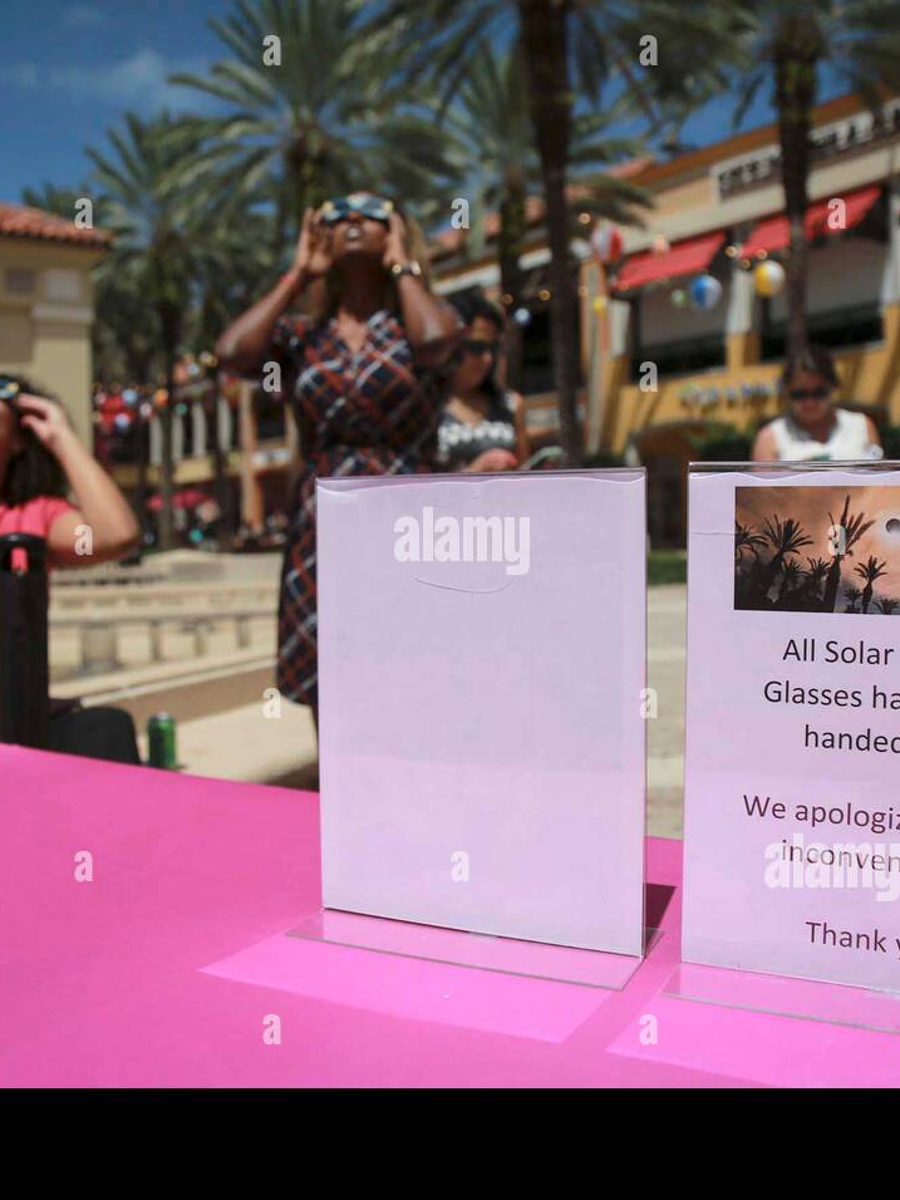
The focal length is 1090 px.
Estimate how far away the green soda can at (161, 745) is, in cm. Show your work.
Edges: (164, 713), (164, 770)
Actual size ≈ 19.3 cm
Size in pixels = 770 − 713 = 57 px
Distance from the camera = focal length × actual size ÷ size in pixels = 1090 × 19.3 ÷ 57 = 369.1 cm
